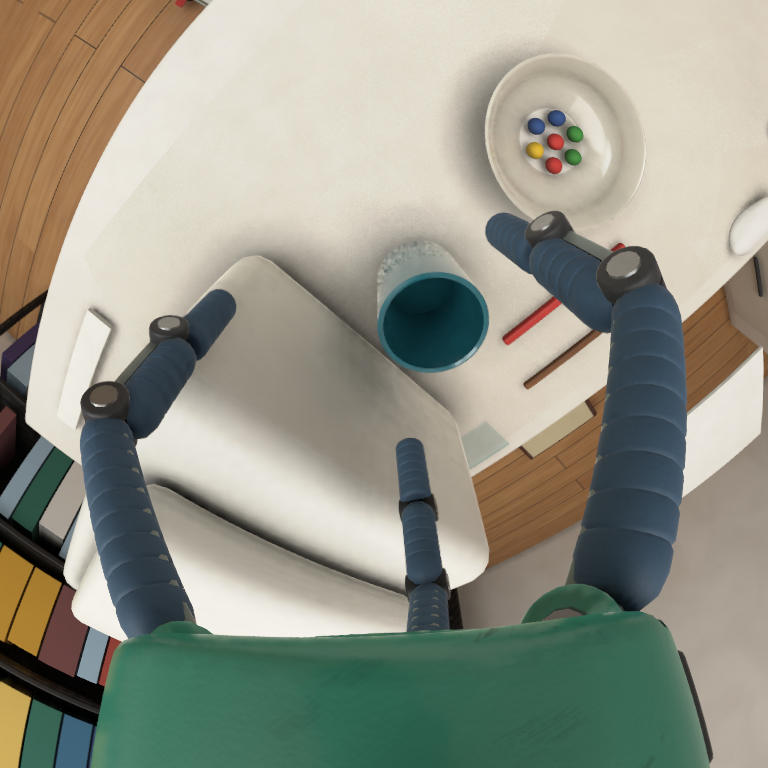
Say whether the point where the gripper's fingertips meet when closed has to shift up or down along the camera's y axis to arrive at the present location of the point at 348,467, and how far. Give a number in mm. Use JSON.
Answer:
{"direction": "down", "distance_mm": 70}

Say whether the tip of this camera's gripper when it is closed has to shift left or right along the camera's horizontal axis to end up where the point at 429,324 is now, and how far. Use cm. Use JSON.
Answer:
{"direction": "right", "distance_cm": 4.5}

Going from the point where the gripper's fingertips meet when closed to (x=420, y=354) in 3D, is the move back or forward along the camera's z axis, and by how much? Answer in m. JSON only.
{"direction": "forward", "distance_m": 0.126}

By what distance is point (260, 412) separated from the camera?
0.601 ft

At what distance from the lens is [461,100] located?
0.787 ft

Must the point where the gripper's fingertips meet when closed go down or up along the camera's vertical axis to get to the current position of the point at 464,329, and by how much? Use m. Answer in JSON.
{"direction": "up", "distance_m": 0.022}

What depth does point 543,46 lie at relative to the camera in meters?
0.20

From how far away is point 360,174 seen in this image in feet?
0.91

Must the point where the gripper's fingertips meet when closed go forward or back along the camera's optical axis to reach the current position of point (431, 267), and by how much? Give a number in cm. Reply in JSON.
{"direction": "forward", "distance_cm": 7.5}

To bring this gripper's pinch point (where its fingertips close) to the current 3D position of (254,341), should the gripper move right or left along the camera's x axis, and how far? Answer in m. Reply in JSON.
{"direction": "left", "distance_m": 0.075}

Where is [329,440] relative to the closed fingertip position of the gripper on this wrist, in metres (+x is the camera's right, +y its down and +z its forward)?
(-0.028, 0.054, 0.047)

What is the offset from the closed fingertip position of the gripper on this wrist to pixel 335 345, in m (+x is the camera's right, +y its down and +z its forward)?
(-0.036, -0.009, 0.129)

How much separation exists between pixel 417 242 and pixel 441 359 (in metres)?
0.11

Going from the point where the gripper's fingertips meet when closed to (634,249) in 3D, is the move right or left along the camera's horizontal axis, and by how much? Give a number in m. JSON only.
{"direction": "right", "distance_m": 0.058}

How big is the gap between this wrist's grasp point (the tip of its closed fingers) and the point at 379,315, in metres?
0.09

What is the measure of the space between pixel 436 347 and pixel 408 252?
3.17 inches

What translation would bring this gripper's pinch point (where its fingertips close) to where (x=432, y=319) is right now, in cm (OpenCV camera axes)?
(4.8, -3.8, 17.1)

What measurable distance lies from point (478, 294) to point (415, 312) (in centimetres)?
11.6

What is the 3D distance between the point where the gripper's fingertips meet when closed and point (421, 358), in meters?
0.13

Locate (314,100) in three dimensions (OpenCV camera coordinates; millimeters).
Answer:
(-57, -232, 237)
